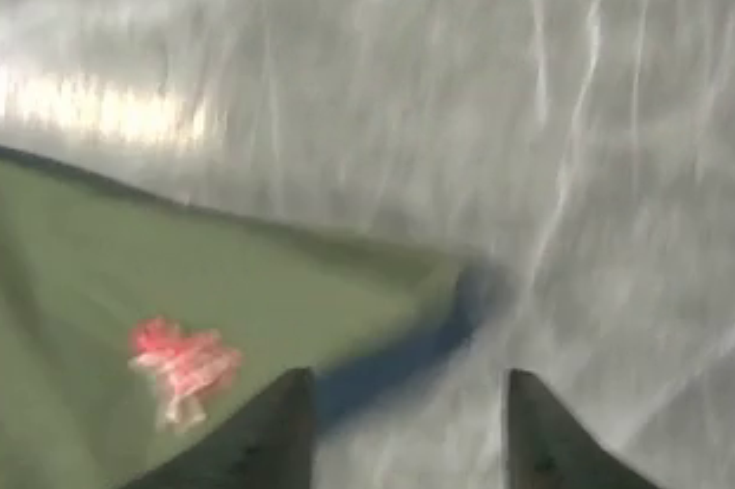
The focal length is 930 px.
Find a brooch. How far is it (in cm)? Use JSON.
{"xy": [180, 364], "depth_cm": 25.9}
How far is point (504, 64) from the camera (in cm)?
25.2
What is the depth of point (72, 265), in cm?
25.8
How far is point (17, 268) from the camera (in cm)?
25.8
